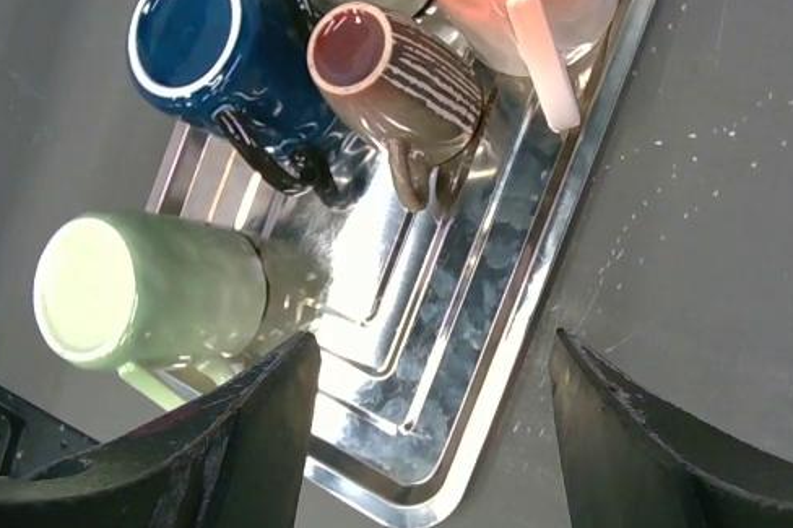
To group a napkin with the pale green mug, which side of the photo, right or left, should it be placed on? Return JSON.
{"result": "left"}

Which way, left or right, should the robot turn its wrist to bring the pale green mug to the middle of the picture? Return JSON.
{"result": "left"}

